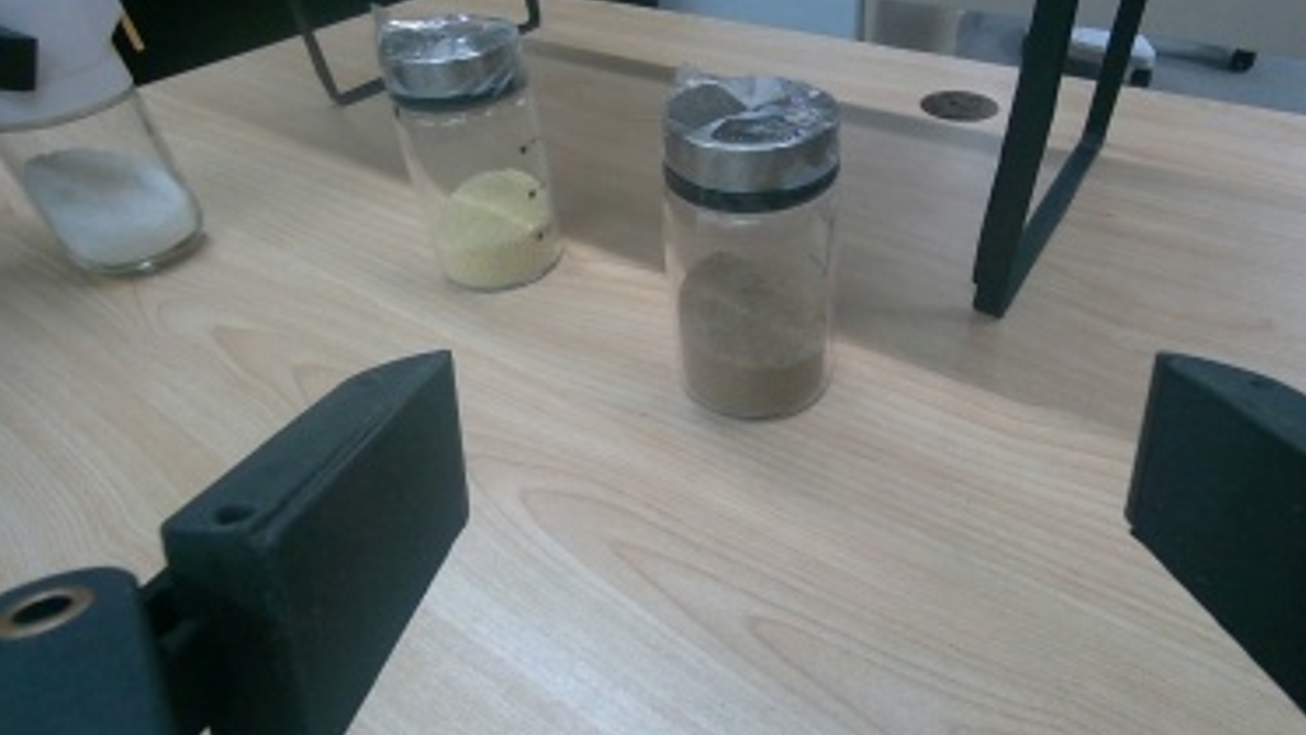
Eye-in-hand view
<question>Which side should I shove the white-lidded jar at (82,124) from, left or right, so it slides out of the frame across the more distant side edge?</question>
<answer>left</answer>
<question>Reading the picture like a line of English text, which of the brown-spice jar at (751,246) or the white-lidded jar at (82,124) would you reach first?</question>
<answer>the white-lidded jar</answer>
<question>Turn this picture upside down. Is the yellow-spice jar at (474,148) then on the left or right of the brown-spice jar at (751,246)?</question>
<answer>right</answer>
